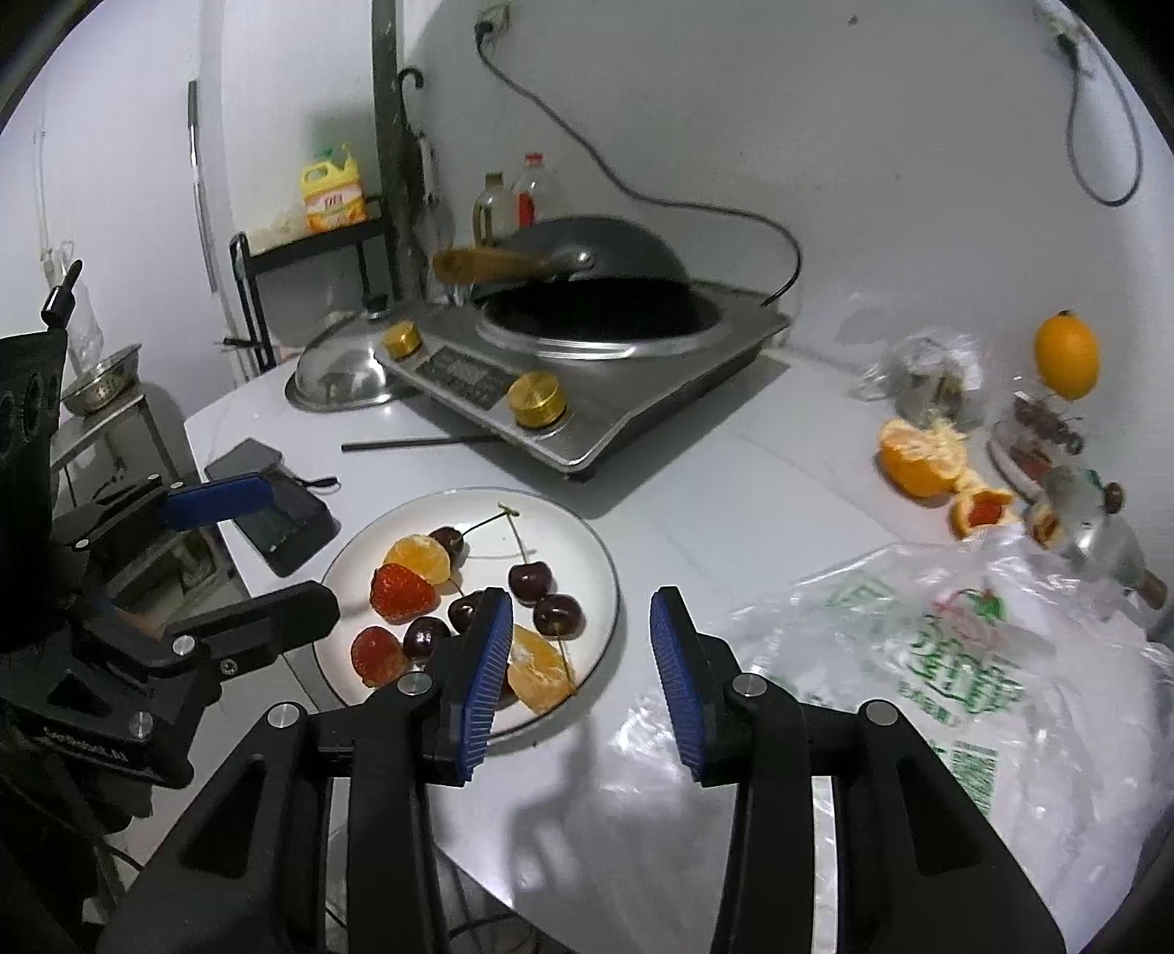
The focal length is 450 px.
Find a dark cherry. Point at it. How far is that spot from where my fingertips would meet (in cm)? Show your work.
Where the fingertips would meet: pixel (584, 604), depth ≈ 12.9 cm
Dark cherry: pixel (556, 614), depth ≈ 24.0 cm
Ahead = object depth − fingertip depth = 24.0 − 12.9 = 11.1 cm
Right of the fingertips ≈ -1.4 cm
Down from the fingertips ≈ 3.7 cm
Total distance = √(ahead² + right² + down²) = √(11.1² + (-1.4)² + 3.7²) = 11.8 cm
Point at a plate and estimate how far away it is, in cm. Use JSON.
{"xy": [552, 534], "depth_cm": 29.6}
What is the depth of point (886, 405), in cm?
48.6
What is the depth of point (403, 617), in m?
0.257
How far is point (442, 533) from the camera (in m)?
0.288
